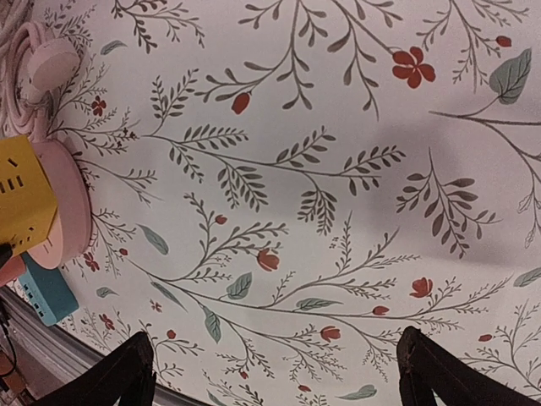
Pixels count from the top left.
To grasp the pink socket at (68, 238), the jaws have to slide left.
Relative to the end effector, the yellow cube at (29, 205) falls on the left.
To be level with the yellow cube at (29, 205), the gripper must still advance 5 cm.
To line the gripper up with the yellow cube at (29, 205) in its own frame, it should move 14 cm left and 3 cm up.
